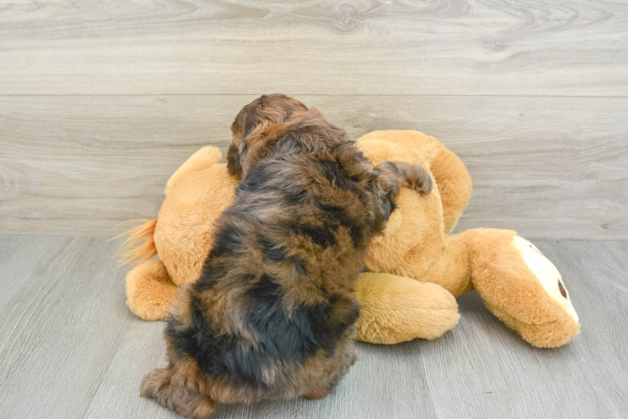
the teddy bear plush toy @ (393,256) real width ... 20.4 cm
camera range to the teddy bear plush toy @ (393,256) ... 56.3 cm
